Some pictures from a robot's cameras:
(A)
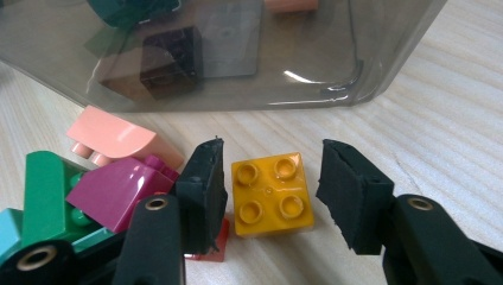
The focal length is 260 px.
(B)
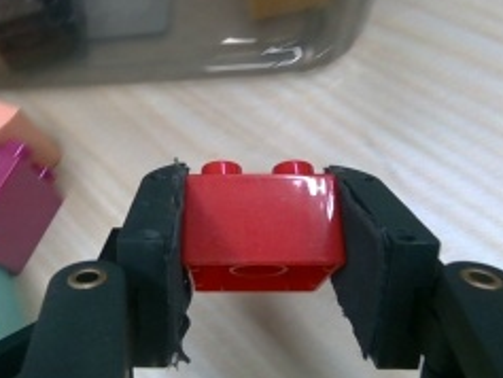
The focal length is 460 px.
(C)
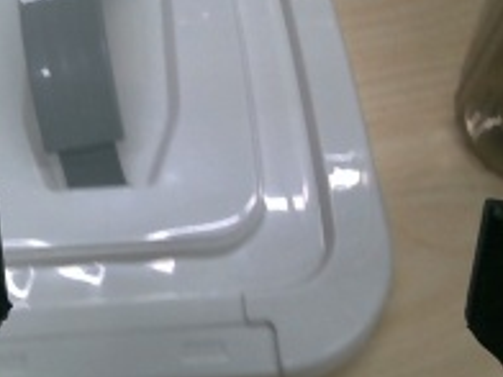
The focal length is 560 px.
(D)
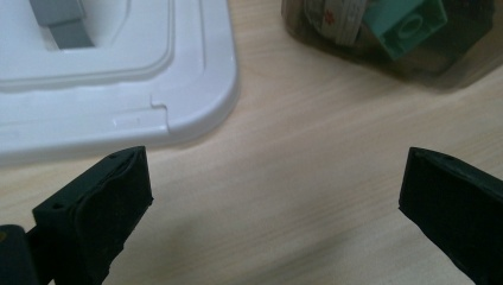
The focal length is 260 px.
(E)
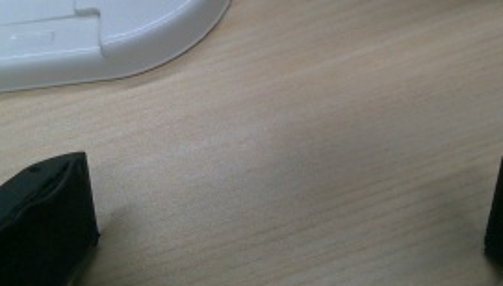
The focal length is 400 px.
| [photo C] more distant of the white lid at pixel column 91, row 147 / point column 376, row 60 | Point column 376, row 60 |
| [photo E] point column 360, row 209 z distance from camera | 0.102 meters |
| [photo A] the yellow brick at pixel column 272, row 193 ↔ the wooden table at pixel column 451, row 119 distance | 0.103 meters |
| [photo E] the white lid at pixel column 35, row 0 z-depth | 0.123 meters |
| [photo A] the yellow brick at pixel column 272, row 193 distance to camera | 0.093 meters |
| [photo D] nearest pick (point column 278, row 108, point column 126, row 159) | Point column 126, row 159 |
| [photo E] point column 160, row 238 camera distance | 0.099 meters |
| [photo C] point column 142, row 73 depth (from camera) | 0.196 meters |
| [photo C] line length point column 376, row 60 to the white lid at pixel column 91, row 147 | 0.115 meters |
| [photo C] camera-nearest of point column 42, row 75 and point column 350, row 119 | Point column 42, row 75 |
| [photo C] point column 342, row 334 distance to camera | 0.156 meters |
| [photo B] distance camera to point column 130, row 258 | 0.070 meters |
